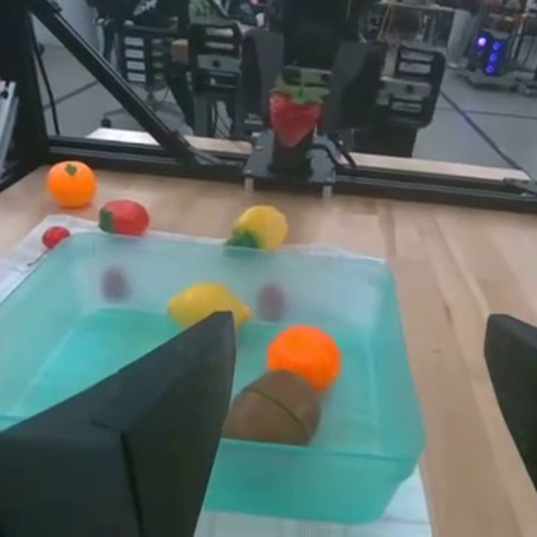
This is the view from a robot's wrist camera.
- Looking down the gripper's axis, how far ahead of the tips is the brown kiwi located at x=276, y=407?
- 5.1 inches more.
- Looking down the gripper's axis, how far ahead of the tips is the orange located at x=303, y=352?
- 7.5 inches more.
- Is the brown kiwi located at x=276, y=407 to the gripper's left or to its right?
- Left for the brown kiwi located at x=276, y=407.
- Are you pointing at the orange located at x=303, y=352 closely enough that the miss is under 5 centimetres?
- No.
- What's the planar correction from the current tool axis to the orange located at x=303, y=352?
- It's 0.6 inches left and 4.5 inches down in the gripper's frame.
